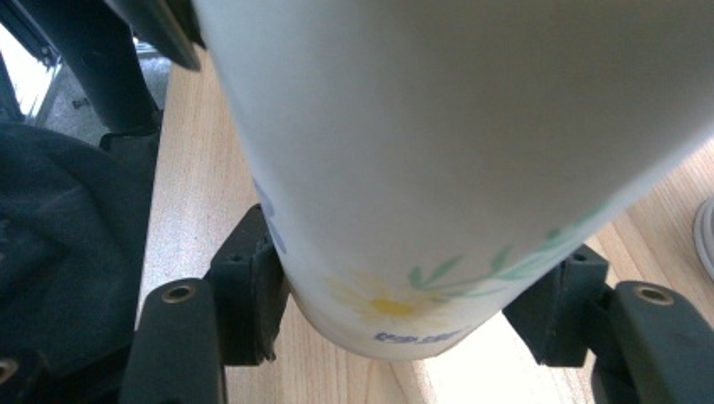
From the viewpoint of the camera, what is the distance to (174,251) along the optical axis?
0.557 ft

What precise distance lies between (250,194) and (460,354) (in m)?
0.12

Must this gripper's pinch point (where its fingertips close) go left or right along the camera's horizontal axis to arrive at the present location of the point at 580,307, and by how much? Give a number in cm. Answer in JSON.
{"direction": "right", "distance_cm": 3.3}

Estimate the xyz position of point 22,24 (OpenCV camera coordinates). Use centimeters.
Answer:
(-91.6, -48.7, 100.2)

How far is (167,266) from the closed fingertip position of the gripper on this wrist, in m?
0.11

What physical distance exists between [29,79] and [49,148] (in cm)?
106.4

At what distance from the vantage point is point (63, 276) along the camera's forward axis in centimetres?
21.5

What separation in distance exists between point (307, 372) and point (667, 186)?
196mm

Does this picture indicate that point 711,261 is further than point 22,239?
No

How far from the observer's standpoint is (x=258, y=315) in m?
0.07

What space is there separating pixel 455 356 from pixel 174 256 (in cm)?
13.1

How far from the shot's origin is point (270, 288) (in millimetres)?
76

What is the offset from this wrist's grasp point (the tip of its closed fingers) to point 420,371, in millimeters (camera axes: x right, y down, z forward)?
(16, 61, 32)

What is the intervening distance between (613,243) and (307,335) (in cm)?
14.5

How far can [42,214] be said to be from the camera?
224 mm

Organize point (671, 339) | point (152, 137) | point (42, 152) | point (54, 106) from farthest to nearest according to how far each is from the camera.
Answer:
1. point (54, 106)
2. point (152, 137)
3. point (42, 152)
4. point (671, 339)

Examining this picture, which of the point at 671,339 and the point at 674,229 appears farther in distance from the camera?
the point at 674,229

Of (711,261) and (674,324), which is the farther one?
(711,261)

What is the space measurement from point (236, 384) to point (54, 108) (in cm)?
121.3

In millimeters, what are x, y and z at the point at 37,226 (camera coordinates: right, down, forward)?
(-195, 15, 222)

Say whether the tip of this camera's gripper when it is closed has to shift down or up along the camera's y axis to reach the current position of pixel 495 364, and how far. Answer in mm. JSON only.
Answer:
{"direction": "down", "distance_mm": 58}

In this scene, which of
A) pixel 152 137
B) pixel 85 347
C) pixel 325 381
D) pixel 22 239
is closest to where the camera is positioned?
pixel 325 381

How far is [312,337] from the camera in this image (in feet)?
0.49

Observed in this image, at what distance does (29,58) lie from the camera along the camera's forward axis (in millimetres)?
1055

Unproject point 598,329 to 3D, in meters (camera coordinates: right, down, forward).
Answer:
(0.043, 0.023, 0.065)

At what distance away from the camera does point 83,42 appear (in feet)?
1.13

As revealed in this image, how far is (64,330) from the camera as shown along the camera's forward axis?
19.9 centimetres
